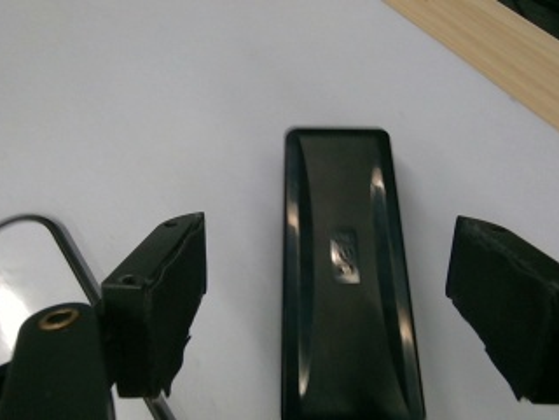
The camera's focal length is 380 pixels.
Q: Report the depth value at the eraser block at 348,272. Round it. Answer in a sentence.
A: The eraser block at 348,272 has a depth from the camera of 14 cm.
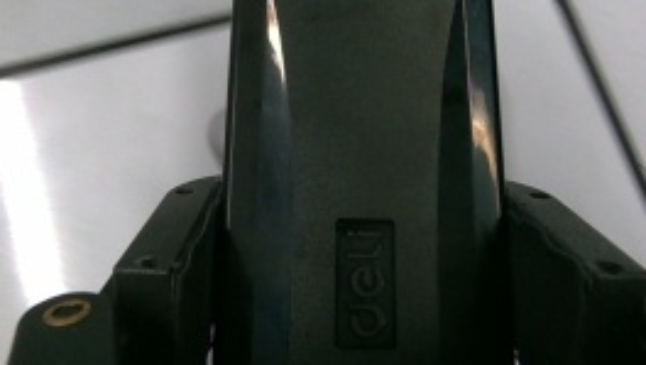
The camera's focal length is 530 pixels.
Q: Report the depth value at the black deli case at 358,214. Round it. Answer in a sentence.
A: The black deli case at 358,214 has a depth from the camera of 8 cm.
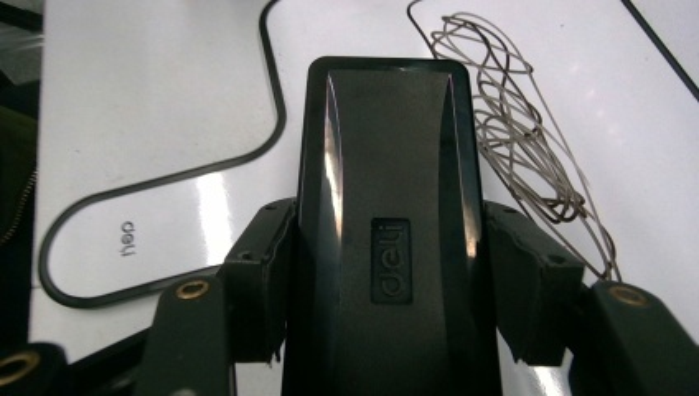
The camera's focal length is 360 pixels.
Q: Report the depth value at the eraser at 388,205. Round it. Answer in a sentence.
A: The eraser at 388,205 has a depth from the camera of 8 cm.
